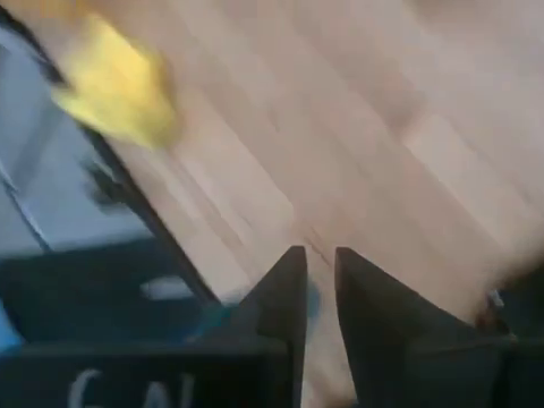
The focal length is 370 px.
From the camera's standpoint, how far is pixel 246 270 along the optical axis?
0.487m

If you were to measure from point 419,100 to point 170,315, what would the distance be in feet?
1.494

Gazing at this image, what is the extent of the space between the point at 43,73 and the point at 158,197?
1.044 feet

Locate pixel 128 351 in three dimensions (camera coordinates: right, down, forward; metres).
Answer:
(-0.013, 0.014, 0.035)

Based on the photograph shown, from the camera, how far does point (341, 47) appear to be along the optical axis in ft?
1.260

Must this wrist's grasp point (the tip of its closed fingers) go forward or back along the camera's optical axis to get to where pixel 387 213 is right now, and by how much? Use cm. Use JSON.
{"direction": "forward", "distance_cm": 27.6}

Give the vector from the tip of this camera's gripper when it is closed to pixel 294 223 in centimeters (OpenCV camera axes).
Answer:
(1.0, 0.5, 33.4)

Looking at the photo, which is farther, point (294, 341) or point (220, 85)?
point (220, 85)

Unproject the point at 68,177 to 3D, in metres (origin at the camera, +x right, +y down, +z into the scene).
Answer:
(-0.345, -0.045, 0.646)

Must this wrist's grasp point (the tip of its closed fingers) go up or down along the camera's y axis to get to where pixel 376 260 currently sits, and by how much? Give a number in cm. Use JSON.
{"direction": "down", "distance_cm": 4.3}

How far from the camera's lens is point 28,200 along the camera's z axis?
2.343ft

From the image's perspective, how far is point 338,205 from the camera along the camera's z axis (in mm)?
411

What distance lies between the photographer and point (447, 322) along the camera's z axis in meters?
0.063

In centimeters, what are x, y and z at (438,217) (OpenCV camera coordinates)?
(16.6, 1.3, 35.9)

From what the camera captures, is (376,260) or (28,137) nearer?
(376,260)

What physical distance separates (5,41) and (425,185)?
2.496ft

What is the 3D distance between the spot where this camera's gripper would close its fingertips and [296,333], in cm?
4.4

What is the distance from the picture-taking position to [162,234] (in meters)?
0.553

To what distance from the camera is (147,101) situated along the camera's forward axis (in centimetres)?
49.5

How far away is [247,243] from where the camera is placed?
481 millimetres

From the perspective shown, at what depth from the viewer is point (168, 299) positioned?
1.851 ft

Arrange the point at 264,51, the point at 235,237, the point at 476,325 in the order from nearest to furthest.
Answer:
the point at 476,325
the point at 264,51
the point at 235,237

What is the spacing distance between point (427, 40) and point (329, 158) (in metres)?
0.151

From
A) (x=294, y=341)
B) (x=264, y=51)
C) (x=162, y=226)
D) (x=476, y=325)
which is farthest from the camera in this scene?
(x=162, y=226)

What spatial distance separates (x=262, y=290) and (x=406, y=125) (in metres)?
0.331

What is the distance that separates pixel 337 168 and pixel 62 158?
493mm

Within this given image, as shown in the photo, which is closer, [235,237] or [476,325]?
[476,325]
